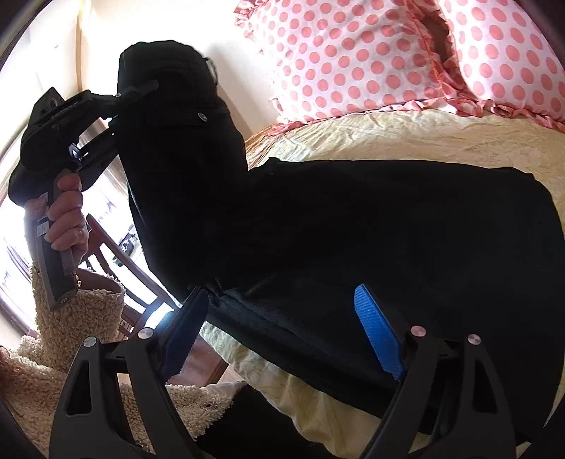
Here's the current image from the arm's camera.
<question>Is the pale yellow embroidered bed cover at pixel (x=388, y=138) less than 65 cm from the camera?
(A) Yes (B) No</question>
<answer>A</answer>
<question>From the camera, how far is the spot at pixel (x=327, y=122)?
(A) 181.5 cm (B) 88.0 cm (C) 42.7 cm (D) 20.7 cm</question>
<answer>C</answer>
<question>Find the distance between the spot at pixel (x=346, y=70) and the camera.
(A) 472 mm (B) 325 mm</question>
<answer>B</answer>
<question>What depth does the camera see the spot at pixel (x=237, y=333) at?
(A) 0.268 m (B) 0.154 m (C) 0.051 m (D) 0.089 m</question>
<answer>B</answer>
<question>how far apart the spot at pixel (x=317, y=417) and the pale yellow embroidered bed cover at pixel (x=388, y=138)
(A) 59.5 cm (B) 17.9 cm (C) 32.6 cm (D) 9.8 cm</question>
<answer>C</answer>
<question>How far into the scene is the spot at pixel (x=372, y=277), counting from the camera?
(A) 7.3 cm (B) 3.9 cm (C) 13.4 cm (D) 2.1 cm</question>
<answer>C</answer>
